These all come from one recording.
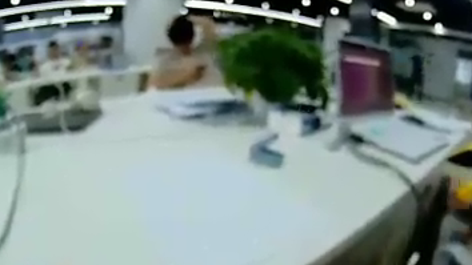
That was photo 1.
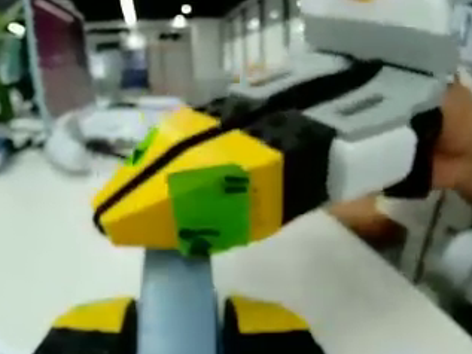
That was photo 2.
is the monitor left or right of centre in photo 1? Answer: right
